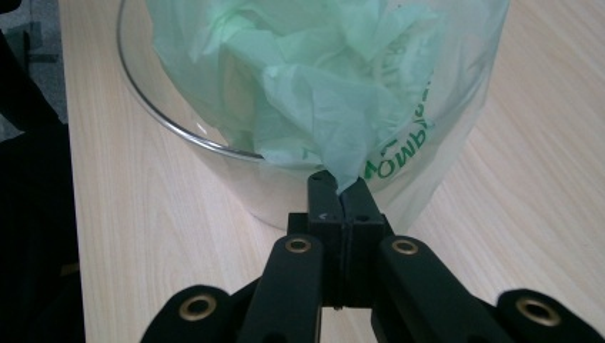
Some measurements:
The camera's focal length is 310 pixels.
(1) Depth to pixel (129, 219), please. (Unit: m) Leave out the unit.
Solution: 0.260
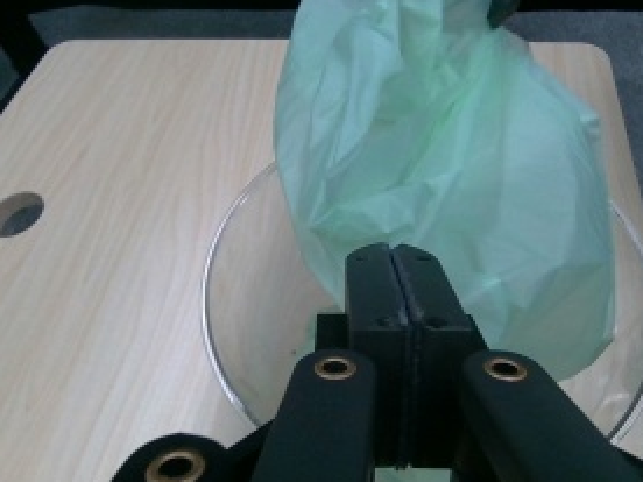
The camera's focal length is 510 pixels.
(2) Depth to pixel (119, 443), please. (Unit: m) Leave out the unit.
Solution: 0.325
